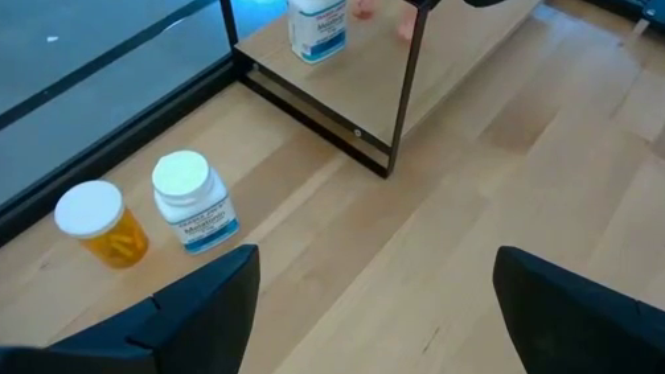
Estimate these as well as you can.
The orange bottle at 103,224 closer than 50 centimeters to the fingertips? True or false? true
Is the white bottle at 192,200 right of the gripper or left of it? left
find the forward offset of the white bottle at 192,200 from the fingertips along the gripper's pointing direction
In centimeters, please. Digits only. 18.2
